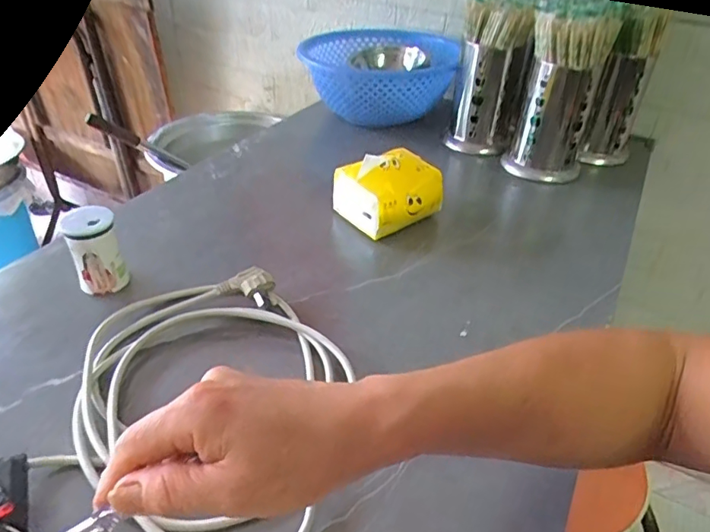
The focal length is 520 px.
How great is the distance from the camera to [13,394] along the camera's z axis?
433 millimetres

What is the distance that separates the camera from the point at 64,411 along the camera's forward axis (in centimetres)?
42.3

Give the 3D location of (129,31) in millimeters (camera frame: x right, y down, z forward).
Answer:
(-495, -515, 1143)

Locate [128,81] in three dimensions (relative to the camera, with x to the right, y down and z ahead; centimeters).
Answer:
(-53.8, -43.9, 123.9)

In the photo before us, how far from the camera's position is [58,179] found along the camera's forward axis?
64.77 inches

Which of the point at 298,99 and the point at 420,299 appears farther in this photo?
the point at 298,99

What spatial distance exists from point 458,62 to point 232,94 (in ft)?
2.065

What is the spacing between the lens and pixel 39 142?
1534 mm

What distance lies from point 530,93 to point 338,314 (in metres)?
0.462

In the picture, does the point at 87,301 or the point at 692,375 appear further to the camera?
the point at 87,301

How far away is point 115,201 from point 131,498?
1612 mm

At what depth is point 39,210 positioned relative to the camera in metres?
1.778

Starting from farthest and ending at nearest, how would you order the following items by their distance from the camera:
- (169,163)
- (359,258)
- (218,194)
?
(169,163)
(218,194)
(359,258)

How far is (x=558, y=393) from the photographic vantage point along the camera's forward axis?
11.71 inches

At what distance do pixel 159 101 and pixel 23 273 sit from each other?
78.5 cm

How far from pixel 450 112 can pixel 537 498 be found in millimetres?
635

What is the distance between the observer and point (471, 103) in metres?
0.807

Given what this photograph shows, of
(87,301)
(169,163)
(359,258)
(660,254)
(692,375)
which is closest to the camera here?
(692,375)

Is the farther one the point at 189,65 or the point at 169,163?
the point at 189,65

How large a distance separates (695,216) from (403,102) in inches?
26.02

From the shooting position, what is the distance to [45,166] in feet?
5.271

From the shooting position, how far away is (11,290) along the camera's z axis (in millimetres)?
543

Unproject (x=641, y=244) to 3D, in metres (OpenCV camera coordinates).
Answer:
(0.593, -0.045, 1.075)
